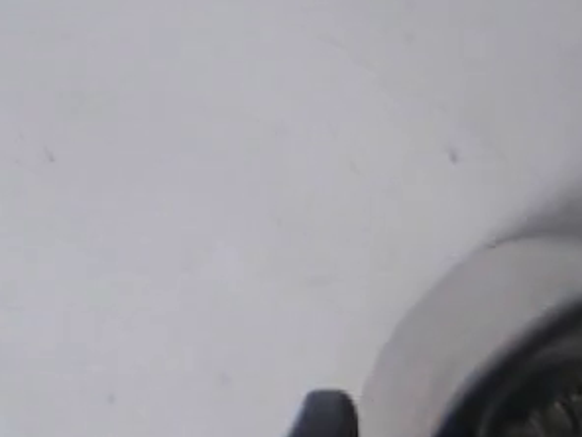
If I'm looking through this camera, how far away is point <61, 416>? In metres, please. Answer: It's roughly 0.160 metres from the lens.
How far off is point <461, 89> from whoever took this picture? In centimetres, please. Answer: It's roughly 16.6 centimetres from the lens.
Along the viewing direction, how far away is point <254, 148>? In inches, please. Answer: 6.4 inches or so.
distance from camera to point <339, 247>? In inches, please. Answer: I'd estimate 6.5 inches.
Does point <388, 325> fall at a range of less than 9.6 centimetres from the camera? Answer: Nope
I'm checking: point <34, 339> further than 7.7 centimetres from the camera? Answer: Yep
